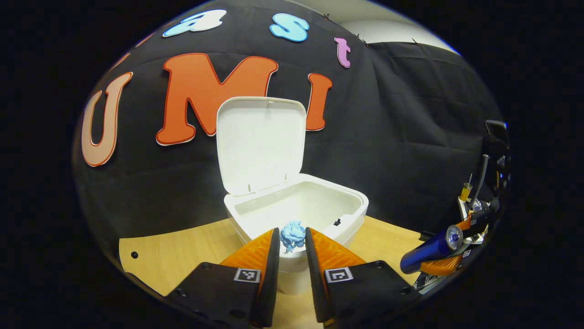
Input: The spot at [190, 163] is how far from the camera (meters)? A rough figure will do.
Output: The camera is 0.37 metres from the spot at [190, 163].
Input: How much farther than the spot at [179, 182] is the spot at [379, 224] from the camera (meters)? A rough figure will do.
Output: Something like 0.11 metres.
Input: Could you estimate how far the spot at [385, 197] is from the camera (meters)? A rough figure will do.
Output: I'd say 0.81 metres.
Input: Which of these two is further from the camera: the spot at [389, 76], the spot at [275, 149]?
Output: the spot at [389, 76]
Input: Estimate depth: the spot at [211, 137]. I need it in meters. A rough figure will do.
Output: About 0.39 metres.
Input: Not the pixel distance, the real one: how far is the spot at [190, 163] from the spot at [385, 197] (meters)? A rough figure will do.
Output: Roughly 1.06 metres in a straight line.
